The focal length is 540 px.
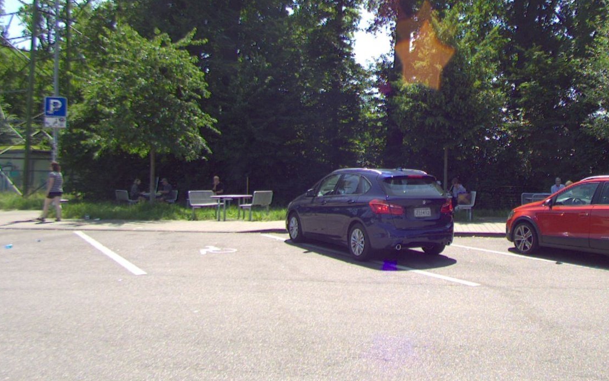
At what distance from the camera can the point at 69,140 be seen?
32.2 metres

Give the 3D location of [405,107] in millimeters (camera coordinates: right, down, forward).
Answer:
(3339, -2652, 17695)

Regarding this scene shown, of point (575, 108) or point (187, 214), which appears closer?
point (187, 214)

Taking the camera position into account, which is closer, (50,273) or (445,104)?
(50,273)

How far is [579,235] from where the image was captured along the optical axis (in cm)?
878

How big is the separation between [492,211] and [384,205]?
12993mm

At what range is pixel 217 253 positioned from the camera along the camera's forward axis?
10.2m

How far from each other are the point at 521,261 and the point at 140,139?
14.2 meters

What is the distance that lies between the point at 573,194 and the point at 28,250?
10110mm

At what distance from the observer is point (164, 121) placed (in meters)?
19.3

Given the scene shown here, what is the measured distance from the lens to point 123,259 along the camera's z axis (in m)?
9.64

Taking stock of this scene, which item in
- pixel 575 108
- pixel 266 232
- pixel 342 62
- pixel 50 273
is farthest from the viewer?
pixel 342 62

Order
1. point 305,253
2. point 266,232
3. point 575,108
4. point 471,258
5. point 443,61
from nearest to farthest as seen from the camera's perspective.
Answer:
point 471,258
point 305,253
point 266,232
point 443,61
point 575,108

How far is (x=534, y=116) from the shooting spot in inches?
980

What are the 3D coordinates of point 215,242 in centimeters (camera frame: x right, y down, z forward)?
(-181, 103, 1169)

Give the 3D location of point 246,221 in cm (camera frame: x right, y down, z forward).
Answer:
(-162, 85, 1616)

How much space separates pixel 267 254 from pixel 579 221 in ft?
18.2

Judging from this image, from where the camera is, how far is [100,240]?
12.5m

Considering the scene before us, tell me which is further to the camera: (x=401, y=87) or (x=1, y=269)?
(x=401, y=87)

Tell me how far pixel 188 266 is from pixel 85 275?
4.62 ft

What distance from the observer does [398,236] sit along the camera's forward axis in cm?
876

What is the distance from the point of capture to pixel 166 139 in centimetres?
1839

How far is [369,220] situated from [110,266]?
4.08 meters
